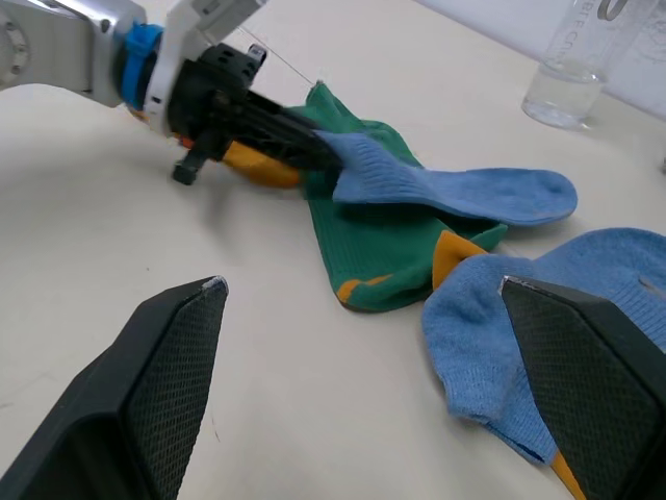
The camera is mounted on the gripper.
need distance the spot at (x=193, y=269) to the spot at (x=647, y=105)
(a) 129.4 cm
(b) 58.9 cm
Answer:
b
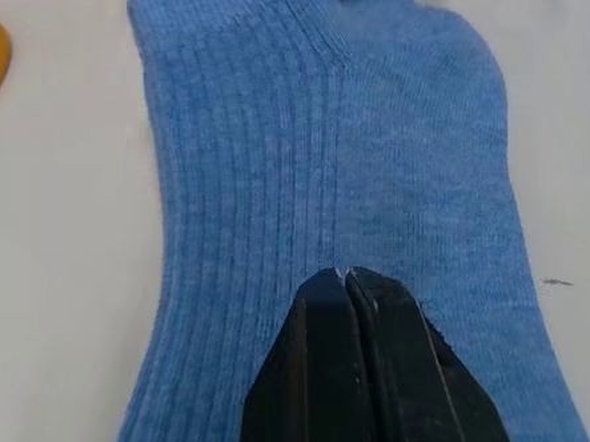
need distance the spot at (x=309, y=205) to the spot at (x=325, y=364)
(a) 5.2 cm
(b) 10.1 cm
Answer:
a
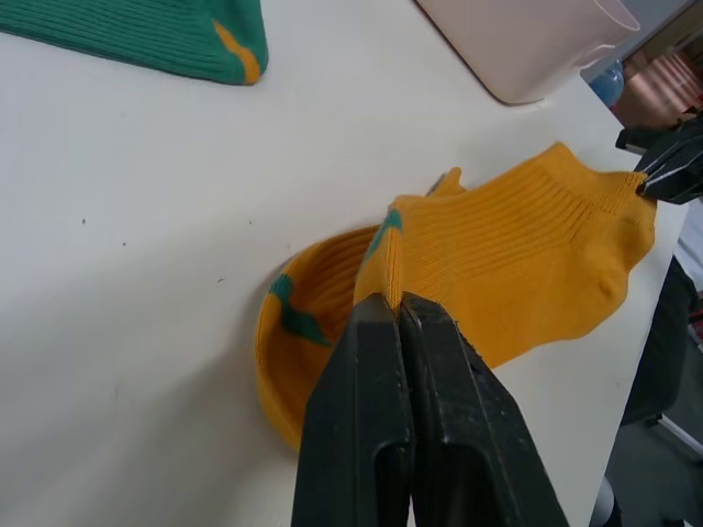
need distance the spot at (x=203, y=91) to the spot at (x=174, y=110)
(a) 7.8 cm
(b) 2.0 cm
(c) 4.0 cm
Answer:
b
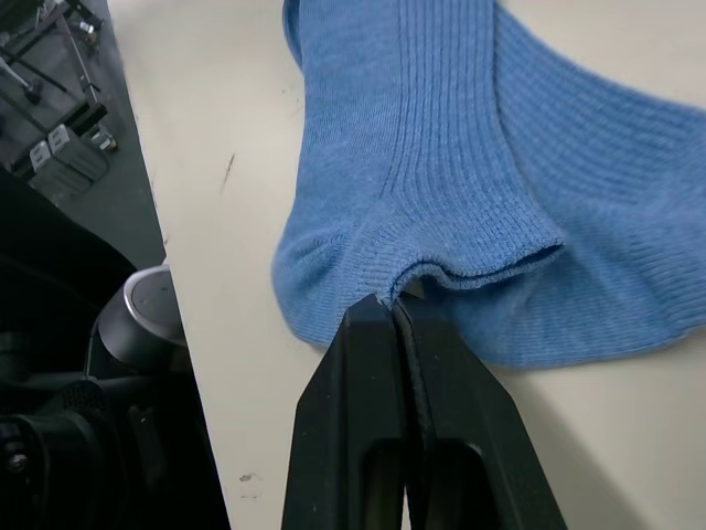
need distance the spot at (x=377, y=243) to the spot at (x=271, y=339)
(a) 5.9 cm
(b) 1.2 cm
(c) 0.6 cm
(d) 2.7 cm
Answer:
a
